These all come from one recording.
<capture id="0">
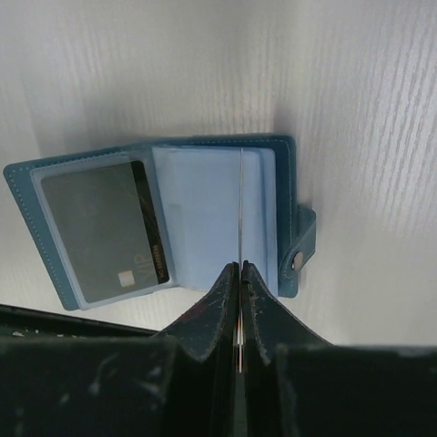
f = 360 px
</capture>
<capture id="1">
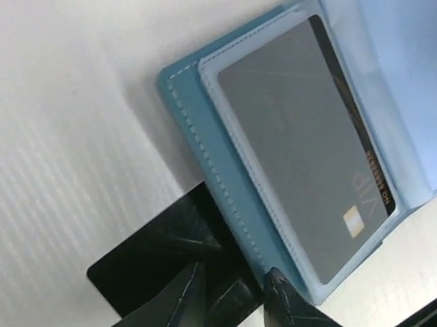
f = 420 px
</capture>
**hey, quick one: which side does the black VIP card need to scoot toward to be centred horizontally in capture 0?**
Right

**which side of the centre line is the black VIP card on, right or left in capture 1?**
Right

